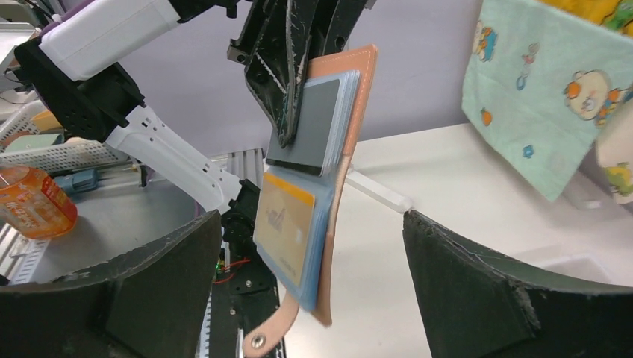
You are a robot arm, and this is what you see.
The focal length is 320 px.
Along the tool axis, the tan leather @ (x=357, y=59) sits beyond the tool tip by 8 centimeters.
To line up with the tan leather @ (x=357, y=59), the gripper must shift right.
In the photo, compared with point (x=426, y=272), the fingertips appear higher.
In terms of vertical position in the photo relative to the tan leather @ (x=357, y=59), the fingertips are further down.
